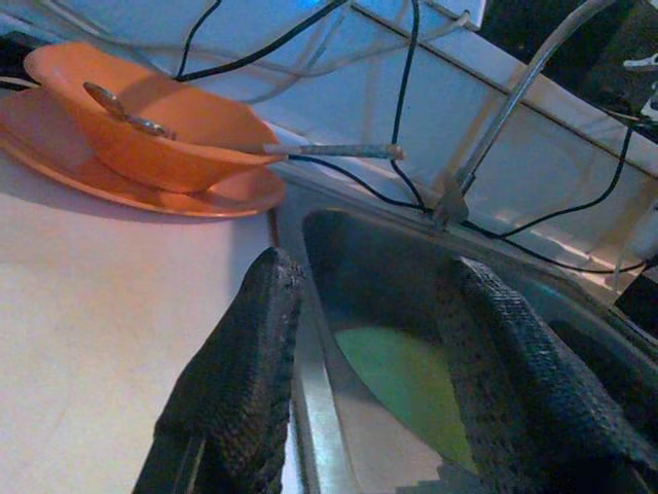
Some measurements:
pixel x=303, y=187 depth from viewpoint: 483 mm
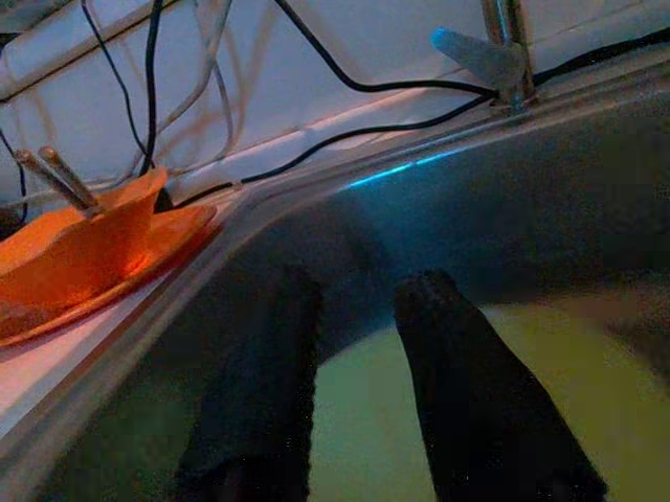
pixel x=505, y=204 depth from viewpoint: 336 mm
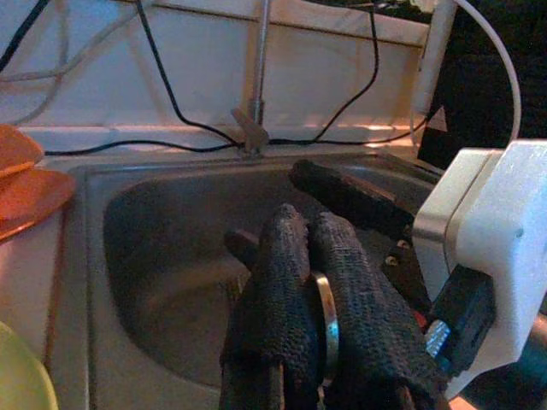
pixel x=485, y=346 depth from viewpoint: 110 mm
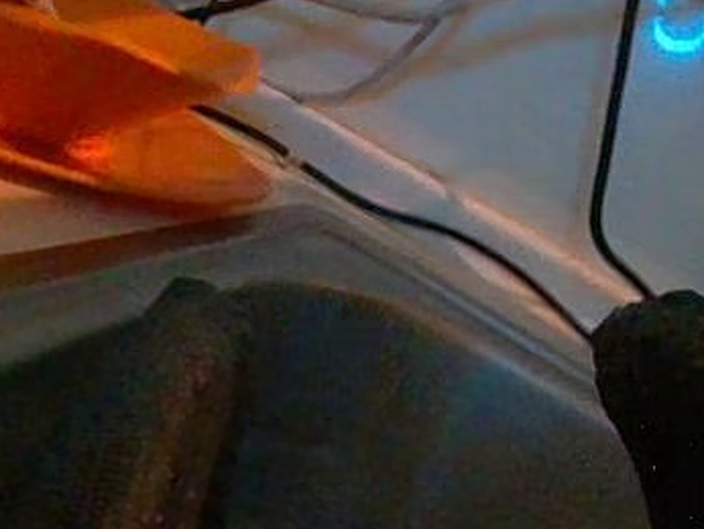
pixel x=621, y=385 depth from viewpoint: 97 mm
